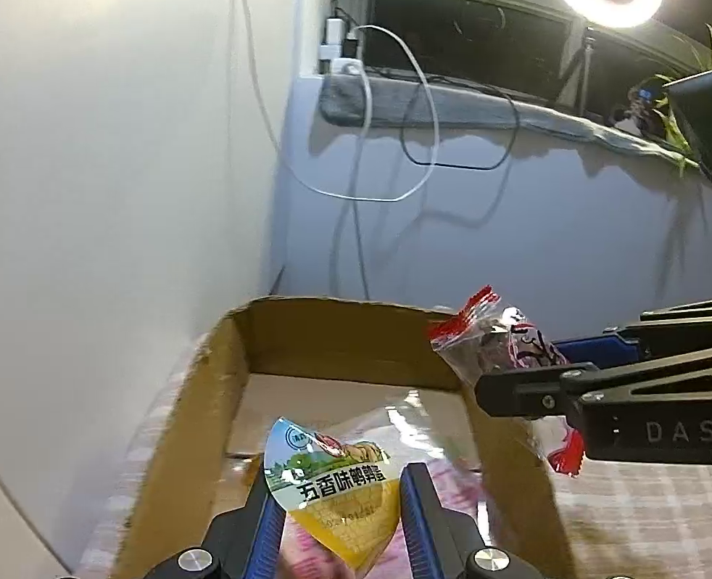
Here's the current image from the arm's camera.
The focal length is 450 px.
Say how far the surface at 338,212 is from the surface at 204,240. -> 36.8 cm
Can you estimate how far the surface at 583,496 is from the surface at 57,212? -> 33.8 cm
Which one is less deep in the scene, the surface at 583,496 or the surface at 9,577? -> the surface at 9,577
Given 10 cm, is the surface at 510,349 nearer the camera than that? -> no
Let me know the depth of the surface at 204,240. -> 38.2 cm
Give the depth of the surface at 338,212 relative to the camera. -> 72.5 cm
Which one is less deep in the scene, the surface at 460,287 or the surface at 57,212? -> the surface at 57,212
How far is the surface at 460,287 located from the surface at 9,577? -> 73.8 cm
